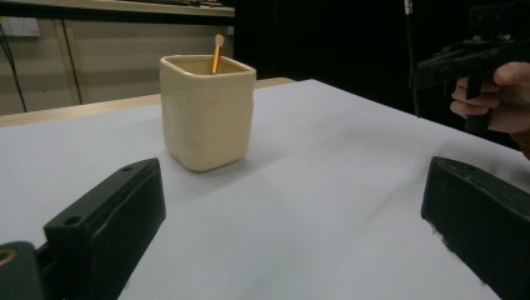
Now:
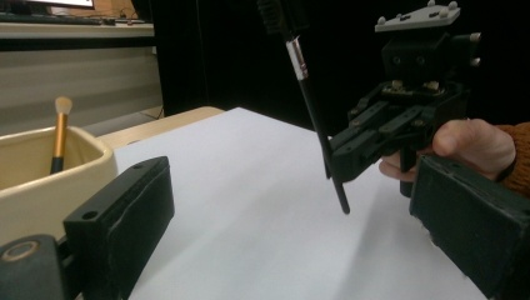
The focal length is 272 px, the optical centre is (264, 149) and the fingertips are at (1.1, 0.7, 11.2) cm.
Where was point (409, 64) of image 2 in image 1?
[488, 21]
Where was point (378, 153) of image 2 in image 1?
[449, 73]
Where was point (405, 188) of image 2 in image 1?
[472, 122]
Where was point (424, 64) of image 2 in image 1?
[500, 19]
